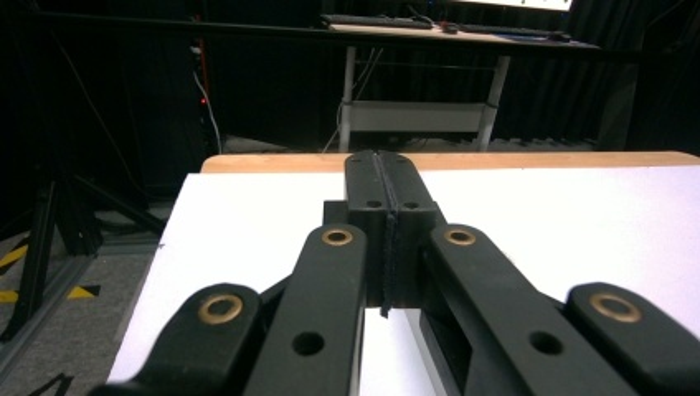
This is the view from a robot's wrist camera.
<question>Can you measure the spot at column 530, row 65 to the spot at column 411, row 56 (meters)?</question>
<answer>0.82</answer>
<question>Length of the straight line joining the spot at column 159, row 185 and the spot at column 70, row 284 (meters)?</question>
<answer>0.44</answer>
<question>The spot at column 530, row 65 or the spot at column 159, row 185: which one is nearer the camera?</question>
<answer>spot at column 159, row 185</answer>
<question>Which sits further from the lens, the spot at column 307, row 80 or the spot at column 350, row 20?</question>
<answer>spot at column 307, row 80</answer>
<question>In the actual world, the spot at column 307, row 80 is how far from the spot at column 350, row 20 (meters)?</question>
<answer>0.58</answer>
